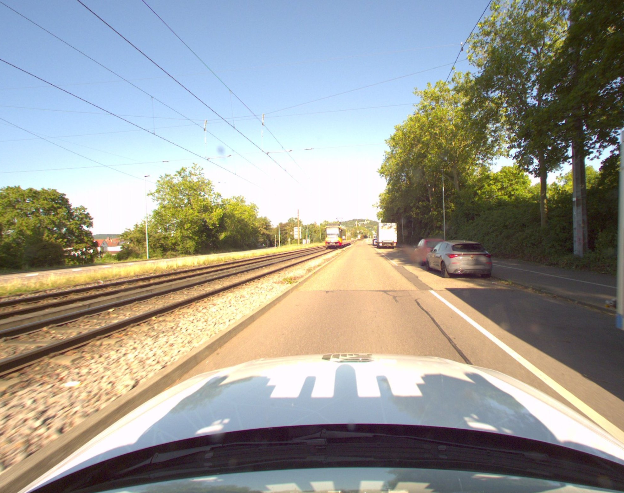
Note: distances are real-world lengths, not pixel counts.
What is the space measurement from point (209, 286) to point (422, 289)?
22.3ft

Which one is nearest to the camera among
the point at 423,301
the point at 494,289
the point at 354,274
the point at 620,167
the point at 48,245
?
the point at 620,167

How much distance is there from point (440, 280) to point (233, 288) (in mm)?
7113

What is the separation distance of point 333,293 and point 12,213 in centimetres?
4580

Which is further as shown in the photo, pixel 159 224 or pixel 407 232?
pixel 407 232

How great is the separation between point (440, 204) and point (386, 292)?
32.7 meters

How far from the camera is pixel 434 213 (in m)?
36.5

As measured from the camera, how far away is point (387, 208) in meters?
71.6

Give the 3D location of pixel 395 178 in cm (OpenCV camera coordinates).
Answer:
(1442, -1135, 5066)

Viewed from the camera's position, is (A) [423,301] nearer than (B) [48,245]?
Yes

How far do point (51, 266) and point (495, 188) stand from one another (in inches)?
1548

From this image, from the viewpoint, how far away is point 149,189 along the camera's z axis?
46.9 meters

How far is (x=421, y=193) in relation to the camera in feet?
128

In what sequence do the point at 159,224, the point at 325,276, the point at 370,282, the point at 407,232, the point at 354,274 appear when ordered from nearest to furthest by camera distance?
the point at 370,282 < the point at 325,276 < the point at 354,274 < the point at 159,224 < the point at 407,232

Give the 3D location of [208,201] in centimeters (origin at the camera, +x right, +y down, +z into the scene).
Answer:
(-1630, -719, 5146)

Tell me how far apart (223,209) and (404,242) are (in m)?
36.3

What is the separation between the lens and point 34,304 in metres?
8.49

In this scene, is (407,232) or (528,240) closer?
(528,240)

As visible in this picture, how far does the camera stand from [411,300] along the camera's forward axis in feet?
23.9

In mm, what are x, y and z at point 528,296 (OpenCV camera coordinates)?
(5585, 1273, 7391)

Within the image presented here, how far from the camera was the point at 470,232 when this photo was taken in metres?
23.3

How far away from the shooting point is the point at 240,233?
8122cm

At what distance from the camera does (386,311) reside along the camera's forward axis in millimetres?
6345
